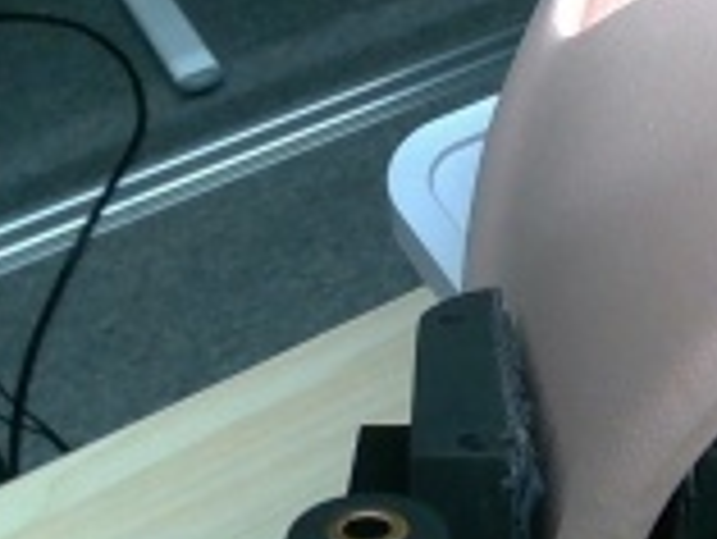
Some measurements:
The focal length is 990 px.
At what distance from the camera does the spot at pixel (527, 340) appear? Answer in centimetres. Return JSON.
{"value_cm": 9.6}
How far does the spot at pixel (358, 148) lie from the point of view of this shot? Answer in centimetres. Return JSON.
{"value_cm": 143.2}
How much greater is the camera distance to the spot at pixel (111, 299) than to the spot at pixel (641, 381)? Answer in centimetres. Return JSON.
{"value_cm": 123.6}
The spot at pixel (134, 486) — depth? Answer in centimetres. Return JSON.
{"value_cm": 40.4}
Tell me the distance from the viewpoint to the spot at pixel (509, 404). Answer in centimetres. Return JSON.
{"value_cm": 8.5}
